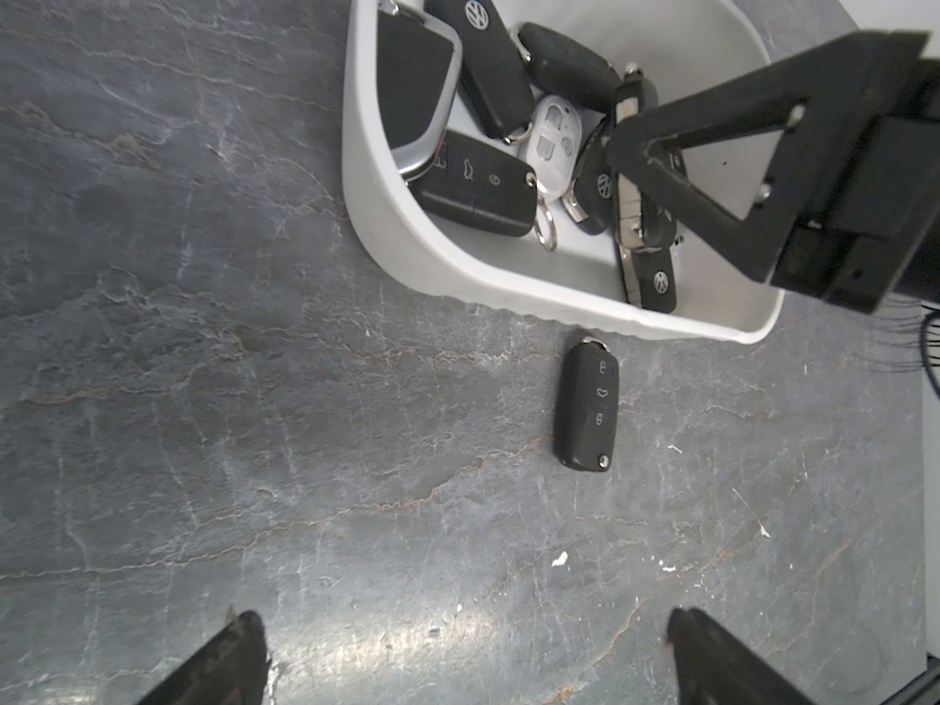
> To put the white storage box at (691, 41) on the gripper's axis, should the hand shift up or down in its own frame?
It's up.
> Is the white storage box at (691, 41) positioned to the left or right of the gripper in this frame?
Right!
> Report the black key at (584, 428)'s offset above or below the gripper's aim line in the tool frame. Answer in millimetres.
It's 32 mm down.
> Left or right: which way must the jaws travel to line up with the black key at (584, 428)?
Right, no doubt.
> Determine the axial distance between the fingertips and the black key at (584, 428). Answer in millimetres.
129 mm ahead.
